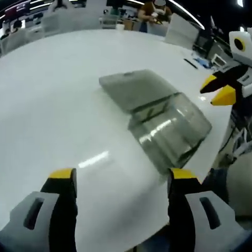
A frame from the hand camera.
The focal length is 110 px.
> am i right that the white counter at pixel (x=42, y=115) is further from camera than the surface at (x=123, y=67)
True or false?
false
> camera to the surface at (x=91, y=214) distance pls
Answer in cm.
11.9 cm
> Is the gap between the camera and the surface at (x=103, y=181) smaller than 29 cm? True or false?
true
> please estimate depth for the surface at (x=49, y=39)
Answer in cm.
45.7 cm
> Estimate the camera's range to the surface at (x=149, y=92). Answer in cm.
25.8 cm
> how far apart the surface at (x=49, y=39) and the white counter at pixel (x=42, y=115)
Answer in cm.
72.1 cm
